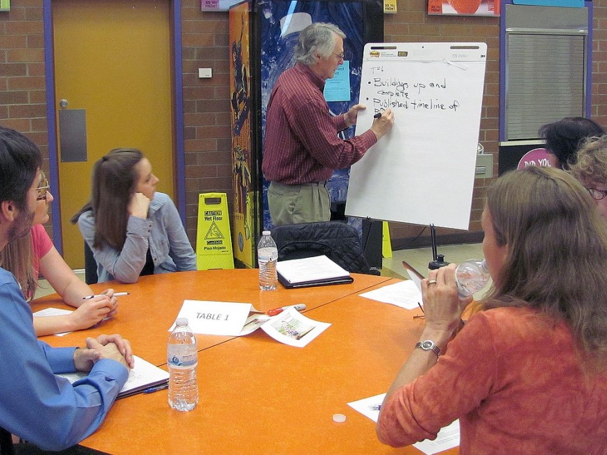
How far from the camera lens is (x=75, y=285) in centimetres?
231

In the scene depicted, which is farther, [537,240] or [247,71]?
[247,71]

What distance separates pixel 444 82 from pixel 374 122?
386 mm

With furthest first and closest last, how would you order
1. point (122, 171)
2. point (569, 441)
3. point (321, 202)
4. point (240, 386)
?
point (321, 202), point (122, 171), point (240, 386), point (569, 441)

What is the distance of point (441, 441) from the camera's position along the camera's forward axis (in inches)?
55.8

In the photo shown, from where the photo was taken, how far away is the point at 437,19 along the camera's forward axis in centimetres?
572

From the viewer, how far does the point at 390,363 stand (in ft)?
5.92

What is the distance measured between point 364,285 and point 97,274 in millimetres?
1146

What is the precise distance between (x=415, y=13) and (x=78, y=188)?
3105mm

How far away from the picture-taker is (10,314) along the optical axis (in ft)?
4.12

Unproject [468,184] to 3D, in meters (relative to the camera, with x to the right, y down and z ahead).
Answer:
(0.76, -0.20, 3.10)

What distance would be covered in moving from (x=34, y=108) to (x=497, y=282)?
14.4 ft

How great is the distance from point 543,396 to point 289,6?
398cm

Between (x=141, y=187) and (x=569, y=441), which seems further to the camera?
(x=141, y=187)

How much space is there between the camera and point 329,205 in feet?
12.5

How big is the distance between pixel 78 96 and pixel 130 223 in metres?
2.81

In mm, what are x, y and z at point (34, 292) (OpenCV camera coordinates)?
(-881, 212, 2174)

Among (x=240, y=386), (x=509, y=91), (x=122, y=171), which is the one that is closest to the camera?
(x=240, y=386)

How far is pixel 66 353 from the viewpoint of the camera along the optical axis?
170 cm

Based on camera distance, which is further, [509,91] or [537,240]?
[509,91]

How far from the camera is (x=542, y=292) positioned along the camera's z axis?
1.17 meters

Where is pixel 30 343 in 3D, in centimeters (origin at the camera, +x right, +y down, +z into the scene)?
(-53, 22, 128)

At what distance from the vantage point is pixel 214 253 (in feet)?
17.1
